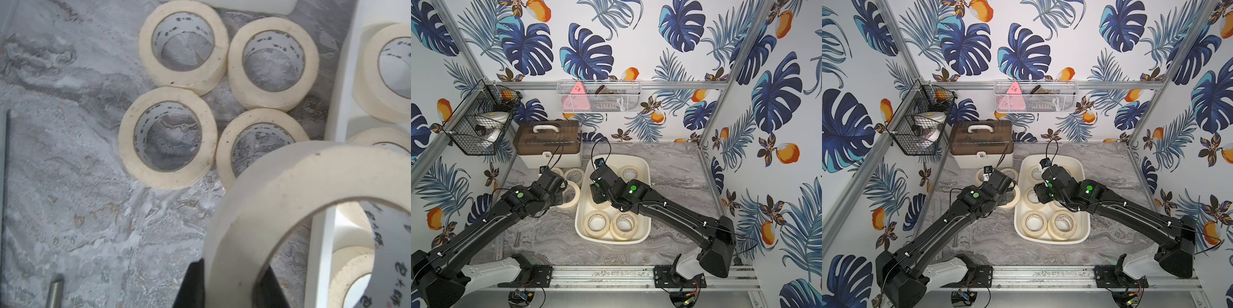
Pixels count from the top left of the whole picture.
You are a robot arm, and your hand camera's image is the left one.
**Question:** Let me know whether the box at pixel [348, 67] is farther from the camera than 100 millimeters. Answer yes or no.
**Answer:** Yes

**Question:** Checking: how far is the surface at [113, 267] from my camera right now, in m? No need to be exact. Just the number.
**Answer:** 0.28

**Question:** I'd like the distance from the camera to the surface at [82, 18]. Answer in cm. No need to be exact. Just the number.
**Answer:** 35

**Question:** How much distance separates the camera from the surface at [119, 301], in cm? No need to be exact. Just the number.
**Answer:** 28

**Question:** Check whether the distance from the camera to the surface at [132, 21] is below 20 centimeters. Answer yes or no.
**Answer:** No

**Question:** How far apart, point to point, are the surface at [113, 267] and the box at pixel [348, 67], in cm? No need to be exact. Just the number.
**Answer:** 33

